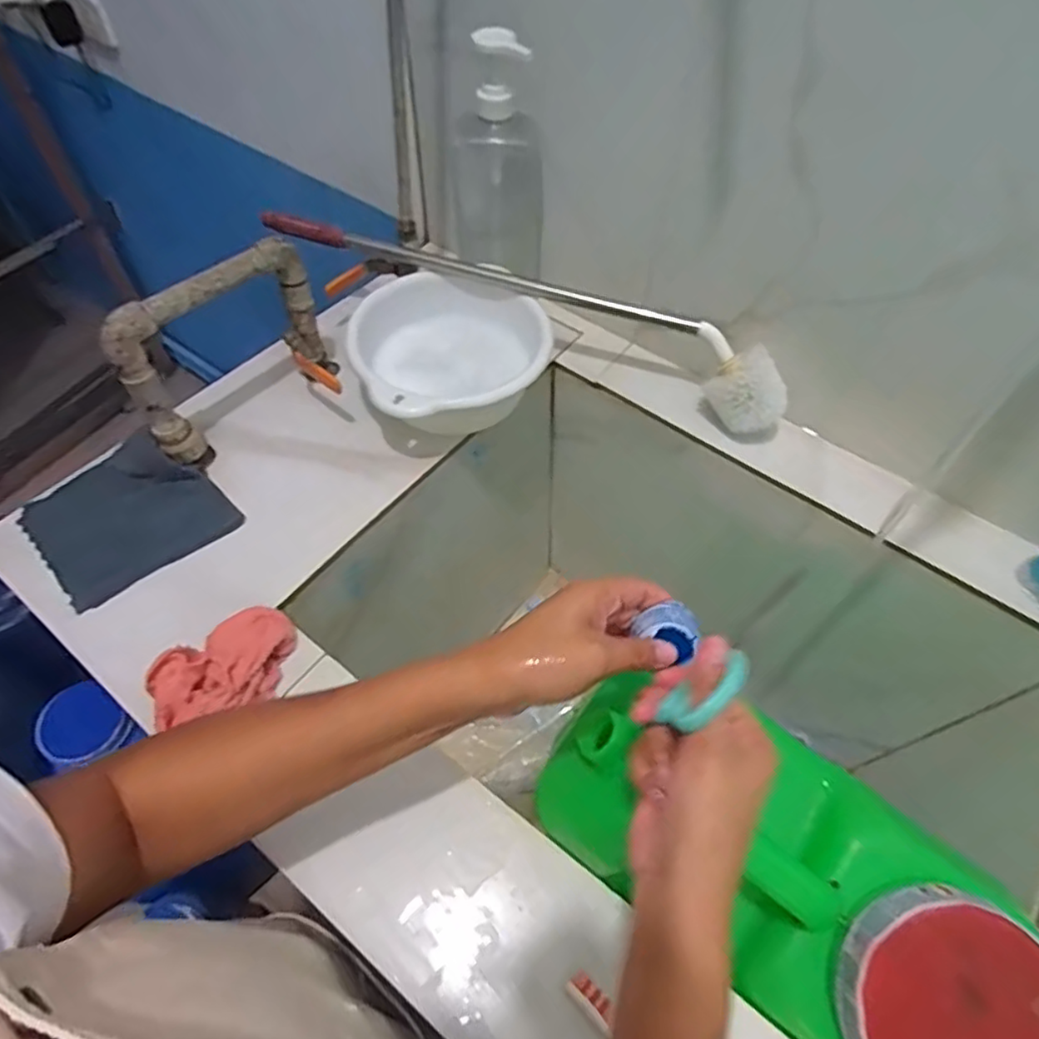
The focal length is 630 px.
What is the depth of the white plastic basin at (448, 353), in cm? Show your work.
Edge pixels: (345, 348), (553, 348)
Real size: about 21.9 cm
Size in pixels = 553 - 345 = 208 px
Depth = focal length * real size / size in pixels = 630 * 21.9 / 208 = 66.3 cm
